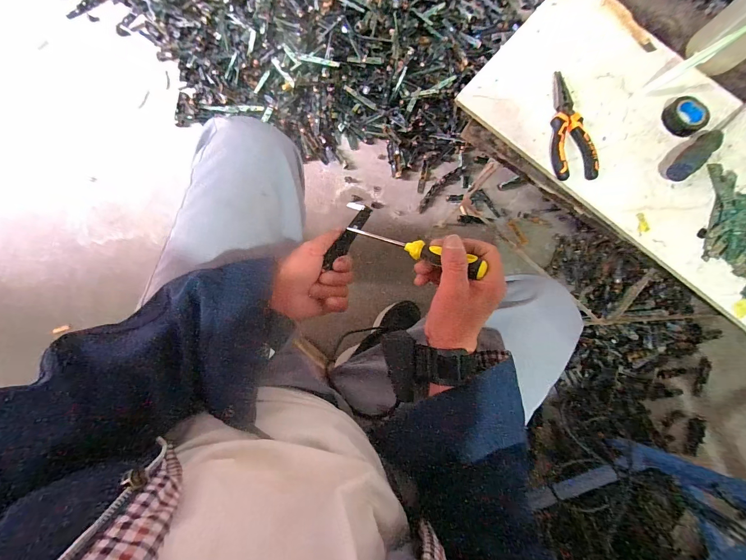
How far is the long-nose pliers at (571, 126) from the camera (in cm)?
45.9
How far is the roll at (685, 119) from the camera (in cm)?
48.2
